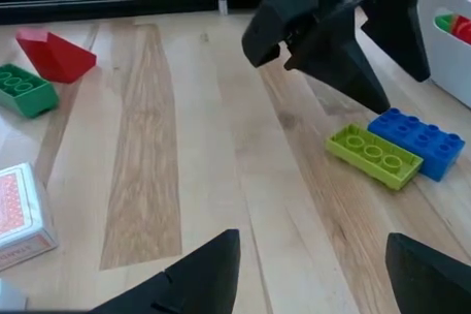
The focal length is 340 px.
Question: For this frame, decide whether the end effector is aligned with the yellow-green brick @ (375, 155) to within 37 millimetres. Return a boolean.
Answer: false

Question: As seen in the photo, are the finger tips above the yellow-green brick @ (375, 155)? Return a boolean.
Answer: false

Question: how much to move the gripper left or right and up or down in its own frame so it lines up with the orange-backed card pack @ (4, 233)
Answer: left by 163 millimetres / down by 32 millimetres

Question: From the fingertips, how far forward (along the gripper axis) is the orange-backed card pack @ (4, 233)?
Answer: 65 millimetres

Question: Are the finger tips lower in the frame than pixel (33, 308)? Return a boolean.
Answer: false

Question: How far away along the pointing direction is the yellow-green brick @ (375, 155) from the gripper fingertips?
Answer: 146 millimetres

